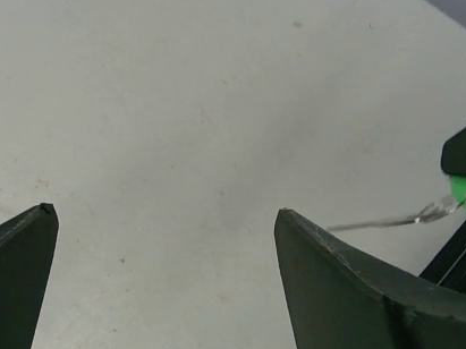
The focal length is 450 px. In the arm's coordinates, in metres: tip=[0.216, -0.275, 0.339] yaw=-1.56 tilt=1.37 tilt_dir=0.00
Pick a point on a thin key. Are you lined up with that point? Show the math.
Thin key: at (386, 221)
Going straight down, the gripper lands at: (152, 337)
Error right in the image ~ 0.255 m
Error up in the image ~ 0.124 m
Image right, in the arm's axes = (cos(yaw), sin(yaw)) = (cos(-1.56), sin(-1.56)) = (0.011, -1.000)
Image up, in the arm's axes = (-sin(yaw), cos(yaw)) = (1.000, 0.011)
Move = error right * image right + error up * image up = 0.255 * (0.011, -1.000) + 0.124 * (1.000, 0.011) = (0.127, -0.254) m
New position = tip + move = (0.216, -0.275) + (0.127, -0.254) = (0.343, -0.529) m
Length of the move = sqrt(0.127**2 + (-0.254)**2) = 0.284 m
Lined up (within 0.02 m)? 0.284 >= 0.02, so no
